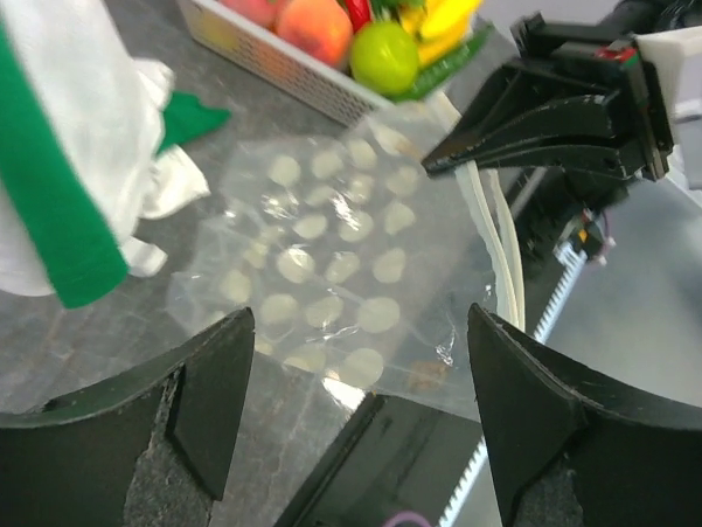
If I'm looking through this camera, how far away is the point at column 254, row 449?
43.5 centimetres

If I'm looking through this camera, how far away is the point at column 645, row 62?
19.9 centimetres

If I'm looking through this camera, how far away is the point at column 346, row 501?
44.0 centimetres

